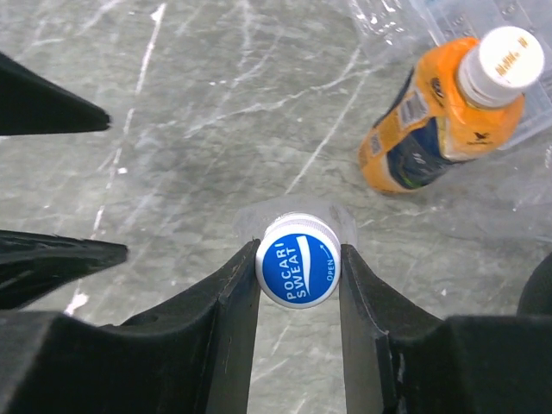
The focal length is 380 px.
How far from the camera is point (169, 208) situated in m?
0.370

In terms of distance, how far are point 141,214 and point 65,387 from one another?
347mm

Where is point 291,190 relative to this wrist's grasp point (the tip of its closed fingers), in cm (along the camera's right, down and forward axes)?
(0.6, -3.4, 21.9)

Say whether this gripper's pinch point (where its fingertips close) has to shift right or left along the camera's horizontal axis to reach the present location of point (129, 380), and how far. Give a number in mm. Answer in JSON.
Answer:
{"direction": "left", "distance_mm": 30}

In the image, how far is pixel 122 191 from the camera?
0.374 meters

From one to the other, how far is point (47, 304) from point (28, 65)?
0.232 m

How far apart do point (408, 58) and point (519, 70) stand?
251 mm

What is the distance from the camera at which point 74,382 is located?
43 millimetres

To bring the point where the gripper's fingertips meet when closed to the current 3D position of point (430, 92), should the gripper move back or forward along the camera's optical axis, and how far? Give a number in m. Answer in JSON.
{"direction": "forward", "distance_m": 0.058}

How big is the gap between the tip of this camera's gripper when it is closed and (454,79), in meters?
0.117

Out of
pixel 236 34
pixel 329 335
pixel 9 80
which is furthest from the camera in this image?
pixel 236 34

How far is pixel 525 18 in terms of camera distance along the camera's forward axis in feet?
1.149

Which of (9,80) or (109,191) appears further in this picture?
(109,191)

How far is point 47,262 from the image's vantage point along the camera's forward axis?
0.553ft

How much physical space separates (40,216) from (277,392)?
277mm

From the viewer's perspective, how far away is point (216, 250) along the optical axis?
365mm

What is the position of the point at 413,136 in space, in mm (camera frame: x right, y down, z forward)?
(89, -45, 234)

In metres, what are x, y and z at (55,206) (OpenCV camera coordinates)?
(-0.207, 0.000, 0.375)

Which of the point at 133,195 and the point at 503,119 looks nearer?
the point at 503,119

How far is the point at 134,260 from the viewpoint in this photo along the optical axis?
367mm

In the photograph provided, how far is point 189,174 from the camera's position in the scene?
373 mm

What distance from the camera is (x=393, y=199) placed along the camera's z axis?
0.364m

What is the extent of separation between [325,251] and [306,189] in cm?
23.6

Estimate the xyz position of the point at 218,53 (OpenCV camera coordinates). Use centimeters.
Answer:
(-5.7, -15.5, 38.5)

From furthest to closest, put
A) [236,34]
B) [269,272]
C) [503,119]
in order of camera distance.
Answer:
[236,34] > [503,119] > [269,272]

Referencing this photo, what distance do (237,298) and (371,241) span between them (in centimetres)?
27.9

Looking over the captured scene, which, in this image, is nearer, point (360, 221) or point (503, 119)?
point (503, 119)
